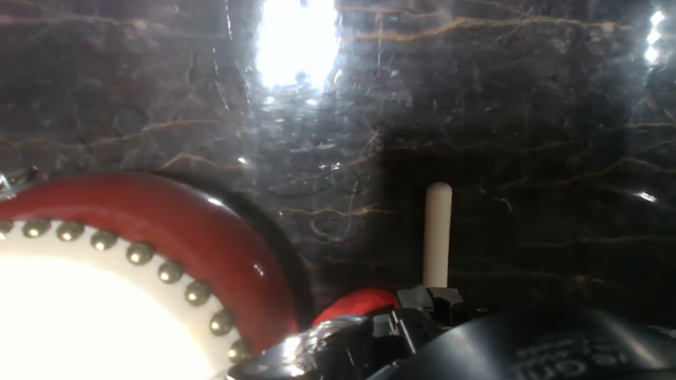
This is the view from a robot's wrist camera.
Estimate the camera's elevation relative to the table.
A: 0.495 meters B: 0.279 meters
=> B
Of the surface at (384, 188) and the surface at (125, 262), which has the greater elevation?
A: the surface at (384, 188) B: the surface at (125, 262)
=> B
